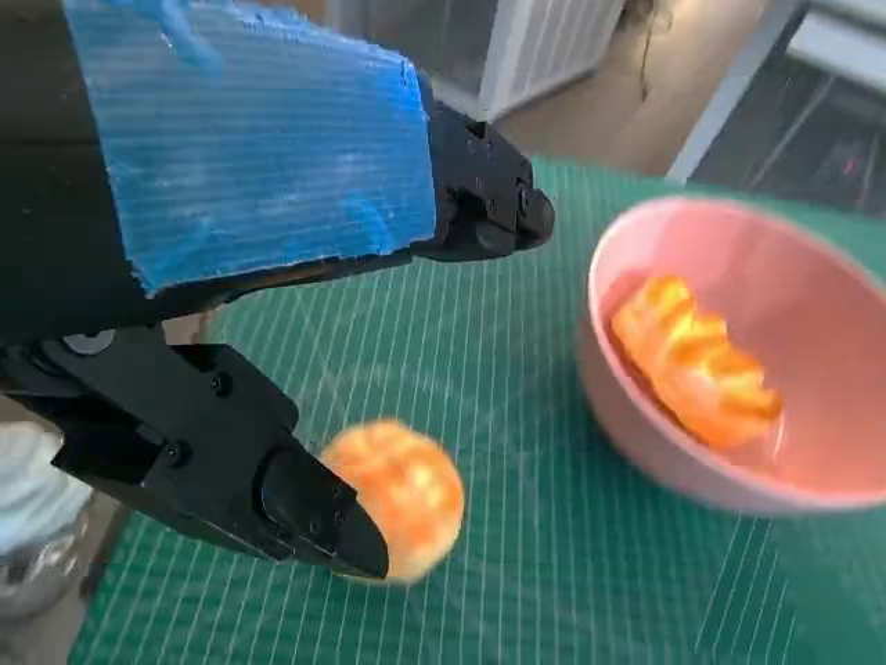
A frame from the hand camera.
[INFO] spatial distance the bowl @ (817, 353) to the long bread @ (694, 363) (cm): 9.8
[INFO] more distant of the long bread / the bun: long bread
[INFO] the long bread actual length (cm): 10.4
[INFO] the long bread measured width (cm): 5.5
